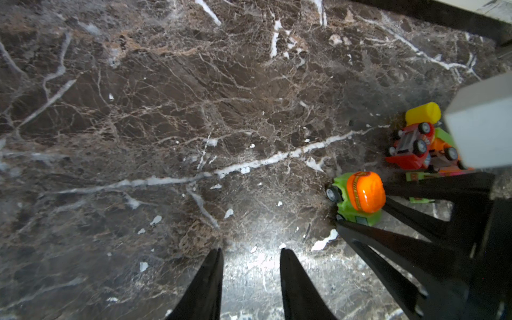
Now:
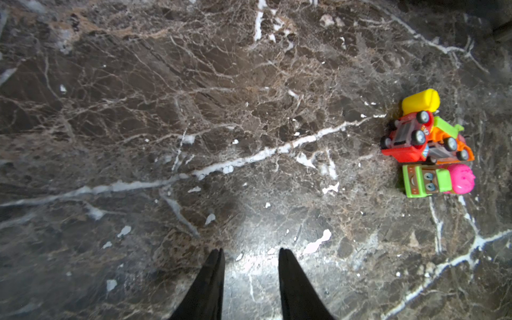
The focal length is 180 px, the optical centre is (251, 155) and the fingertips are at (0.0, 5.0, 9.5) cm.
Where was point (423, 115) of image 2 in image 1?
[424, 126]
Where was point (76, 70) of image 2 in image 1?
[122, 81]
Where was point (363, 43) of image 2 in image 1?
[368, 60]
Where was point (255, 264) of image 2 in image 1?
[268, 257]
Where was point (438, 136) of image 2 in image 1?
[439, 146]
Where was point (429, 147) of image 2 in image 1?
[431, 156]
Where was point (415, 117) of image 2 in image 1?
[417, 127]
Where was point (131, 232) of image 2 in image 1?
[161, 221]
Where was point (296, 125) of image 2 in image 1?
[306, 132]
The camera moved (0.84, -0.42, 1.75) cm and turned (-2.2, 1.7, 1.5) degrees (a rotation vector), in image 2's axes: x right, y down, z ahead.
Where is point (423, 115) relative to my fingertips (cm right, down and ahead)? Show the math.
Same point in image 1: (424, 126)
Lens distortion: small
Corrected for the turn = (424, 126) rotated by (2.2, -1.7, -1.5) degrees = (414, 115)
Shift in x = 414 − 423 = -9 px, too small to triangulate
Depth by eye ≈ 16.3 cm
Right of the camera ≈ 15.6 cm
Down from the camera ≈ -3.4 cm
From the fingertips = (right, down, depth) − fingertips = (15.6, -3.4, 16.3) − (0.0, 5.0, 9.5) = (15.6, -8.4, 6.8) cm
Between the fingers? no
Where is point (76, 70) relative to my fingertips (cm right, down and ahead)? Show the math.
Same point in image 1: (122, 81)
Lens distortion: small
Corrected for the turn = (122, 81) rotated by (2.2, -1.7, -1.5) degrees = (109, 75)
Shift in x = 109 − 76 = 33 px
Pixels from centre = 109 − 251 = -142 px
Depth = (focal length × move right − pixels from centre × move ahead) ÷ shift = (180 × 0.84 − (-142) × 1.75) ÷ 33 = (151.2 − (-248.5)) ÷ 33 = 399.7 ÷ 33 = 12.1 cm
Right of the camera ≈ -11.8 cm
Down from the camera ≈ -5.4 cm
From the fingertips = (right, down, depth) − fingertips = (-11.8, -5.4, 12.1) − (0.0, 5.0, 9.5) = (-11.8, -10.4, 2.6) cm
Between the fingers? no
